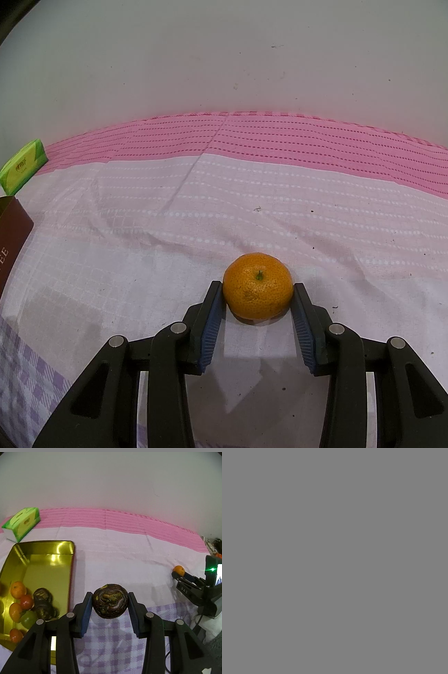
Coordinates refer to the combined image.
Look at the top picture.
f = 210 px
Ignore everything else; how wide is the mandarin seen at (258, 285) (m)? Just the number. 0.036
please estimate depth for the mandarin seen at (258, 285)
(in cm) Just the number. 10.0
